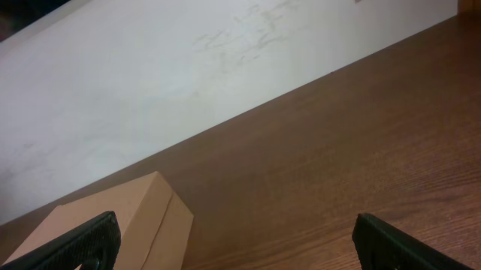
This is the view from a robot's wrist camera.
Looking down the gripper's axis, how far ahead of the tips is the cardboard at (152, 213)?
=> Around 0.155m to go.
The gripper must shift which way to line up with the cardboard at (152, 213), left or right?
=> From what I can see, left.
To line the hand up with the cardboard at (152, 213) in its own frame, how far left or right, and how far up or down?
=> Move 0.104m to the left and 0.139m down.
